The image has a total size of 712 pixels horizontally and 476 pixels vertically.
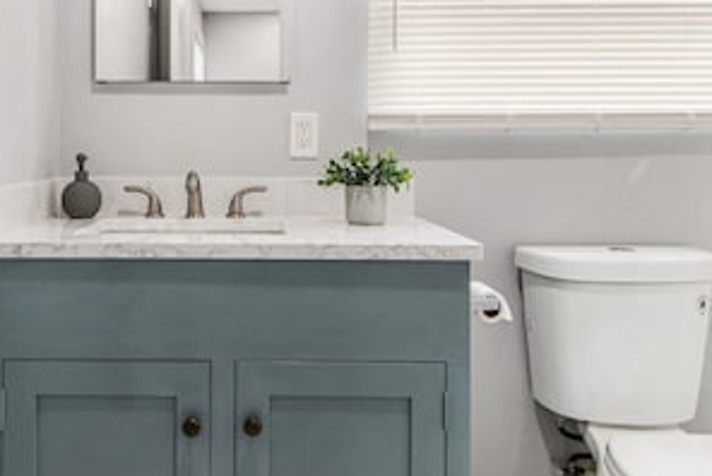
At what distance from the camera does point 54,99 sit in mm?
1931

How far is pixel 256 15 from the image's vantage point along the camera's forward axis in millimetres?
2039

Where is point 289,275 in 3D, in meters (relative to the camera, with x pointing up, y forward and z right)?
(-0.07, 1.52, -0.13)

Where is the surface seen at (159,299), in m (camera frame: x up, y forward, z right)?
(-0.12, 1.49, -0.39)

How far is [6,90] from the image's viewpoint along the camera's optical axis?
1534mm

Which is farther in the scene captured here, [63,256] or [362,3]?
[362,3]

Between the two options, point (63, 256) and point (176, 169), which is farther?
point (176, 169)

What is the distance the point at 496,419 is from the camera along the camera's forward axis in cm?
227

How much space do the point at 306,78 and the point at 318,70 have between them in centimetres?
4

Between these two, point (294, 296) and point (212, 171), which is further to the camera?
point (212, 171)

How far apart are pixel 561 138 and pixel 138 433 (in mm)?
1384

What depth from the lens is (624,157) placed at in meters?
2.26

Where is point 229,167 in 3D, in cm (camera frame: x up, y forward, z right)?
(20, 210, -35)

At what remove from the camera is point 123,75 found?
2.00 m

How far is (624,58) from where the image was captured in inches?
86.8

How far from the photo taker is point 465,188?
2.21 m

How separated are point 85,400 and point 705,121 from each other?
175cm

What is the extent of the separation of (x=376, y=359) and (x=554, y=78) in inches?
41.3

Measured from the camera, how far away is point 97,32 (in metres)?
1.98

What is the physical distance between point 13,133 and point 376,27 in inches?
40.1

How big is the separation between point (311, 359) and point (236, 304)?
7.1 inches
